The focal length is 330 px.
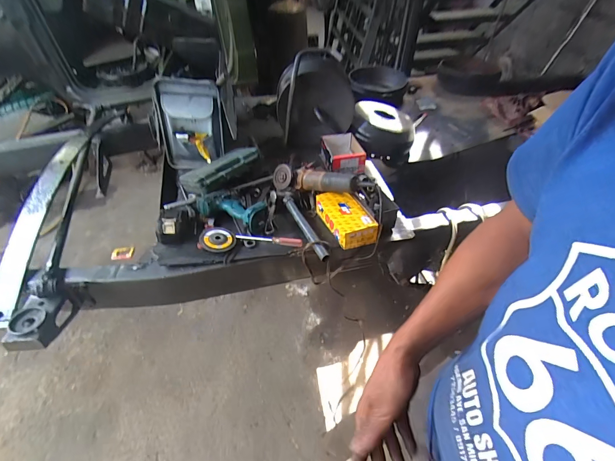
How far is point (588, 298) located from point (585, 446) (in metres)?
0.091

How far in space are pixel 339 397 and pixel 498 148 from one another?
1.191 meters

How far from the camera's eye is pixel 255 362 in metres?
1.375

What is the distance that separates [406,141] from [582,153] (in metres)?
1.102

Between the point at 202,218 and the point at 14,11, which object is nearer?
the point at 202,218

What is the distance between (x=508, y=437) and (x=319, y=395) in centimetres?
110.8

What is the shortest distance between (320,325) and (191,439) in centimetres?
63.5

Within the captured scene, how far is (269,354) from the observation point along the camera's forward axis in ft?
4.575

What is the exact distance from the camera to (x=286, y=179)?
1036mm

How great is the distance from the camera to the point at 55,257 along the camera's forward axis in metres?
0.879

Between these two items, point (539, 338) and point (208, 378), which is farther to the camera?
point (208, 378)

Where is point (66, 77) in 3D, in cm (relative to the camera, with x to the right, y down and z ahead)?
(-126.4, -80.5, 175.8)

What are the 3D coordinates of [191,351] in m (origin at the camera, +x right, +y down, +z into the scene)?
(-0.484, 0.504, 1.393)

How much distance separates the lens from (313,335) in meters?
1.433

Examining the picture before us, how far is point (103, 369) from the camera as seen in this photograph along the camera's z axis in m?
1.375

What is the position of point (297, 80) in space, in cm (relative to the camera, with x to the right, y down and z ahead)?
(-3.2, -48.6, 108.1)

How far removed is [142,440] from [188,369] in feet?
0.880

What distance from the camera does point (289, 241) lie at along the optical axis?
2.900 feet

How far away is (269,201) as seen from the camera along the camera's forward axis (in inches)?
41.31

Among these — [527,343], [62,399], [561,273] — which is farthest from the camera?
[62,399]

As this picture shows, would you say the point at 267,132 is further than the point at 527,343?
Yes

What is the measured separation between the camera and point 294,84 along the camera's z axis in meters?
1.096

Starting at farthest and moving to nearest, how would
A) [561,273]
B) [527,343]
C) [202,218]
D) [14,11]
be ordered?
[14,11]
[202,218]
[527,343]
[561,273]
